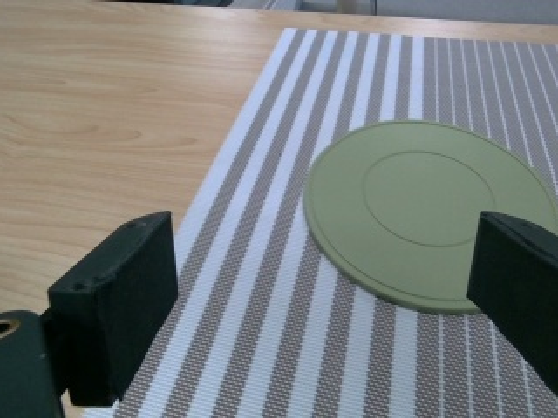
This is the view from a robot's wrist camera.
Okay, the green plate at pixel (433, 213) versus pixel (311, 361): which one's closer to the camera?
pixel (311, 361)
Camera-to-placemat at pixel (272, 288) range (mm)? Leave out the unit.
216
I'd like to know the distance between pixel (466, 25) and the green plate at pixel (433, 213). (Unit: mm) Leave out the unit.
283
Is pixel (387, 338) less than 100 mm from the camera? Reply YES or NO.
NO
How much is the distance from the placemat at pixel (272, 288) to pixel (199, 244) (mm)? Leave out the unit.
56
